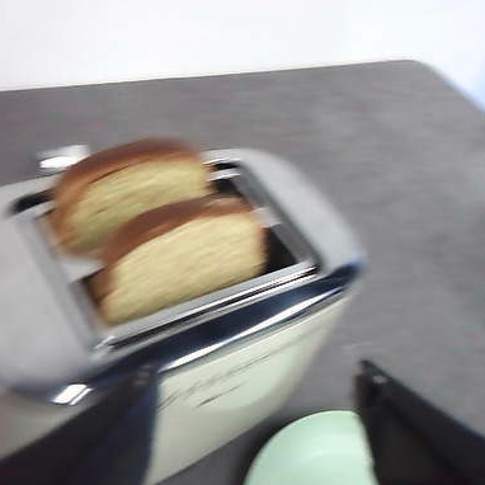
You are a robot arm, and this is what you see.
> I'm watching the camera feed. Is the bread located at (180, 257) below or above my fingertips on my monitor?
above
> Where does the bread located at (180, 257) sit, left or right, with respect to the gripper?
left
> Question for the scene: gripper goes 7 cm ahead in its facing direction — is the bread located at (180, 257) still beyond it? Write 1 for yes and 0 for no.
1
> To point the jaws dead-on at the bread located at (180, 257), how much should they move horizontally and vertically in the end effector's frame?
4.3 cm to the left; 3.4 cm down
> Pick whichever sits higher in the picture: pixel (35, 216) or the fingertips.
pixel (35, 216)
